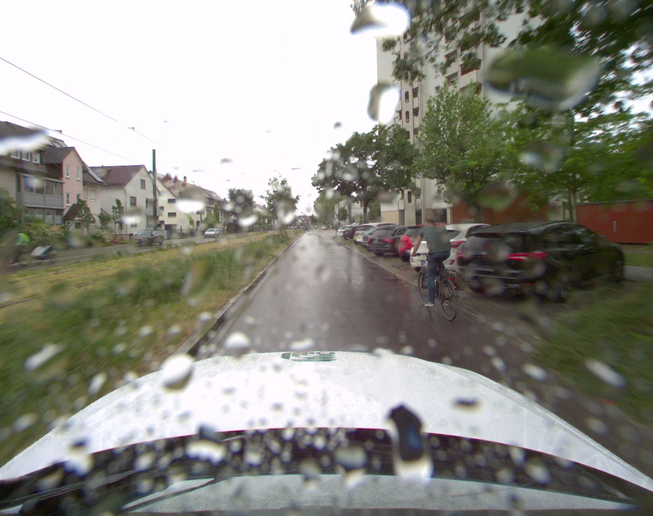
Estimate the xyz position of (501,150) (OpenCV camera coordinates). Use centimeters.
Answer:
(693, -426, 1342)

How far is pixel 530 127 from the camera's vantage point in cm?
701

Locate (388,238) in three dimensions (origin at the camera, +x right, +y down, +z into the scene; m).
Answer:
(2.72, -0.88, 15.05)

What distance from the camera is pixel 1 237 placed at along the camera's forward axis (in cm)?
2000

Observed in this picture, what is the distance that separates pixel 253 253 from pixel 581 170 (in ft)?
42.2

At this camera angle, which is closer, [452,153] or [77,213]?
[452,153]

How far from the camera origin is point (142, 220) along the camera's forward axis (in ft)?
154

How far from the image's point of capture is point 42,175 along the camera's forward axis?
1104 inches

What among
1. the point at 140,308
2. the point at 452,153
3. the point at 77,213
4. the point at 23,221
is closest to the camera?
the point at 140,308

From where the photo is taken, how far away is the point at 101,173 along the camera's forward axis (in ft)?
143

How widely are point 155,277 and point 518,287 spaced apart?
22.3ft

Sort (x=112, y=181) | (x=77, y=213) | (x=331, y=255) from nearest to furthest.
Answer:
1. (x=331, y=255)
2. (x=77, y=213)
3. (x=112, y=181)

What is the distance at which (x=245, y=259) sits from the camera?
10390 mm

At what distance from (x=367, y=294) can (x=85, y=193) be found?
128ft

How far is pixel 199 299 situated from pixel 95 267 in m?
10.3

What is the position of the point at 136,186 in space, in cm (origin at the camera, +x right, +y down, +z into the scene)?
(-2748, -1008, 4529)

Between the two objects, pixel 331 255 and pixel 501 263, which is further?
pixel 331 255

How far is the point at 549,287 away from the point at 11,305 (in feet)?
34.9

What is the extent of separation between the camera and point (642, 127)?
9330mm

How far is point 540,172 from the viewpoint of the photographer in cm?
1364

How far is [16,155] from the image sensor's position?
1139 inches

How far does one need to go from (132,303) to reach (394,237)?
32.6ft
